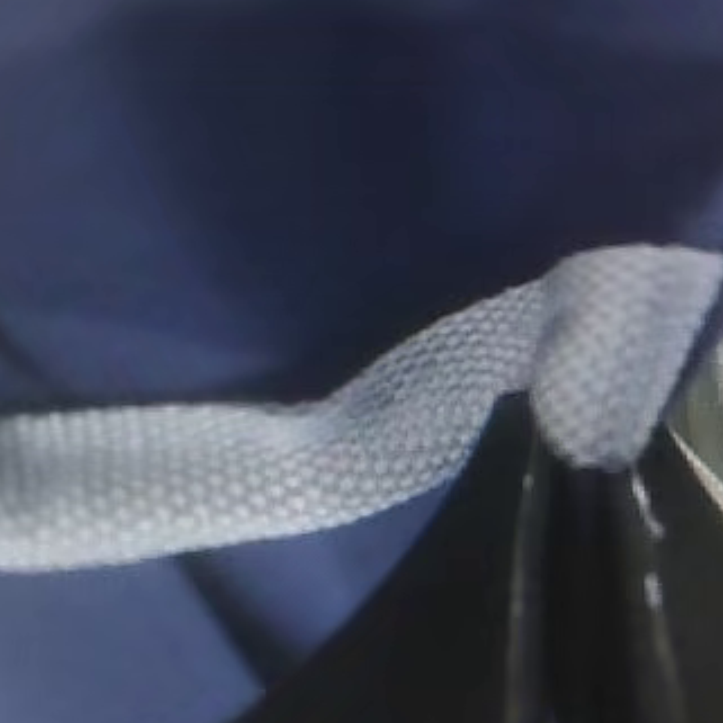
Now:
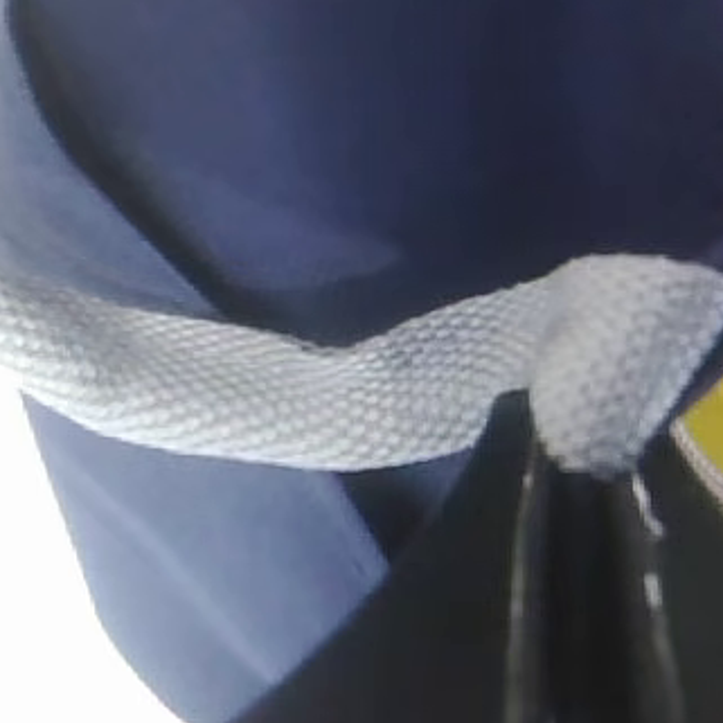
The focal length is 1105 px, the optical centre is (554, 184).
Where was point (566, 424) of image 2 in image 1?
moved
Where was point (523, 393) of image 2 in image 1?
moved
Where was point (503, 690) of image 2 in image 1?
on the gripper
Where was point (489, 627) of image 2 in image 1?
on the gripper
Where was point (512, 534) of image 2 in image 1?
on the gripper
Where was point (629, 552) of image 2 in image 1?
on the gripper
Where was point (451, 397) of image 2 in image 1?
moved
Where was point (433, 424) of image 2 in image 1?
moved
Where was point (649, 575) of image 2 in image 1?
on the gripper
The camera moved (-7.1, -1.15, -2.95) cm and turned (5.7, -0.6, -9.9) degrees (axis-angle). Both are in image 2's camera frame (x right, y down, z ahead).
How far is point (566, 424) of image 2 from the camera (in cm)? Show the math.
In image 1: it moved, so can't triangulate
Depth ≈ 10.2 cm
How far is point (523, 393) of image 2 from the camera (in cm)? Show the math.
In image 1: it moved, so can't triangulate
Depth ≈ 11.6 cm
